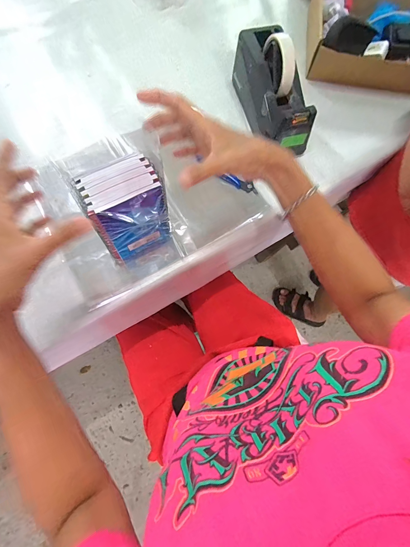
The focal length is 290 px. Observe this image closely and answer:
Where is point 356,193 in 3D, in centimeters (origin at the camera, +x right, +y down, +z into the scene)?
(32.6, -17.2, 61.3)

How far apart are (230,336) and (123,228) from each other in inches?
13.86

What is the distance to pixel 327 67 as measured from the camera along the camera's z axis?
0.533m

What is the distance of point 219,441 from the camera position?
0.244 meters

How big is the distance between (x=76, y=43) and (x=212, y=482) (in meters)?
0.751

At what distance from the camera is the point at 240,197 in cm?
48.4

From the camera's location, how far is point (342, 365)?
0.258m

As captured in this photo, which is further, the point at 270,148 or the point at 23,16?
the point at 23,16

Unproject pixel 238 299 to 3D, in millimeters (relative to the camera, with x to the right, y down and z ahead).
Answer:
(74, 59, 637)

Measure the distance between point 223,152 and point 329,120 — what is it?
0.353m

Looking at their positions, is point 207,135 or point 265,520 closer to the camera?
point 265,520

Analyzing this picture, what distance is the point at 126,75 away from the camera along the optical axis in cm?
56.2

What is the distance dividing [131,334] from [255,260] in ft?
2.542

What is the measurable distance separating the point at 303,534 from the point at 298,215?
0.294m

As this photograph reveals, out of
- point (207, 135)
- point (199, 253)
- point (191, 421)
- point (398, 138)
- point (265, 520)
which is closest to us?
point (265, 520)

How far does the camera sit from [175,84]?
553 mm

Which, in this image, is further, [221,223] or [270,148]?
[221,223]

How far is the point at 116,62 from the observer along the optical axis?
0.564 metres

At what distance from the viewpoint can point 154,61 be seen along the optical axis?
1.849ft

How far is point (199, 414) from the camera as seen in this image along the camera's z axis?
0.287m

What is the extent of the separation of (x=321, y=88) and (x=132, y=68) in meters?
0.370

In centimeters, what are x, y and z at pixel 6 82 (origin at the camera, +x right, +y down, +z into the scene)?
(-35.9, -34.4, 51.5)

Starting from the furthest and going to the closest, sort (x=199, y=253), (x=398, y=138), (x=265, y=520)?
(x=398, y=138), (x=199, y=253), (x=265, y=520)
